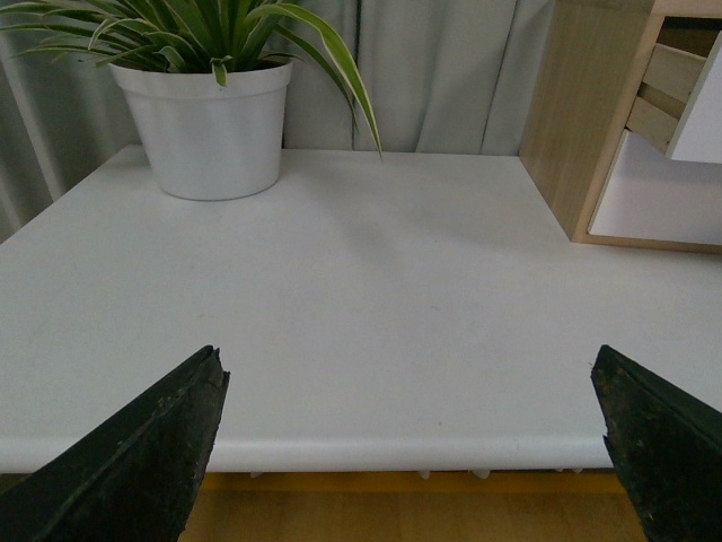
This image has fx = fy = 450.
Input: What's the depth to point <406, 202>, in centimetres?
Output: Depth: 51.5 centimetres.
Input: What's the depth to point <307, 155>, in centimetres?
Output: Depth: 62.1 centimetres.
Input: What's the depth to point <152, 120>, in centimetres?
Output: Depth: 43.5 centimetres.
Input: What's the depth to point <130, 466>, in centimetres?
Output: Depth: 6.6 centimetres.
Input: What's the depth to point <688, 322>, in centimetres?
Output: Depth: 35.8 centimetres.
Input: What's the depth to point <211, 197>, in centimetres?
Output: Depth: 49.1 centimetres.
